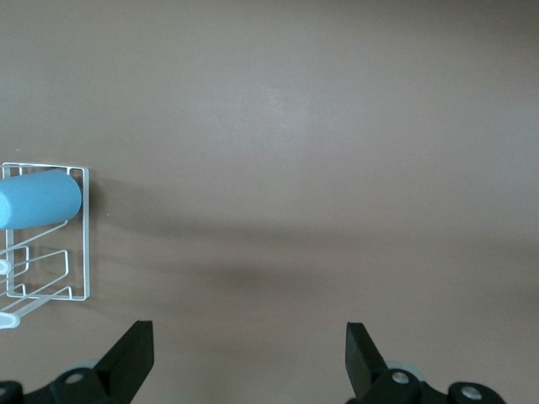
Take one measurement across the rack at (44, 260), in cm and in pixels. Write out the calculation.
Actual span ≈ 13.7 cm
Edge pixels: (5, 245), (88, 245)
Apparent span = 88 - 5 = 83 px
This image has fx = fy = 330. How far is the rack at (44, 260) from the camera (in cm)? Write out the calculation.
Depth = focal length * actual span / apparent span = 330 * 13.7 / 83 = 54.5 cm
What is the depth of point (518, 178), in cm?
54.0
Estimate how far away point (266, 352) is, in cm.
58.3
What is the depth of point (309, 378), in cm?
59.0
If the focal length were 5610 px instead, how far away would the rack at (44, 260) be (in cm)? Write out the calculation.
Depth = focal length * actual span / apparent span = 5610 * 13.7 / 83 = 926.0 cm
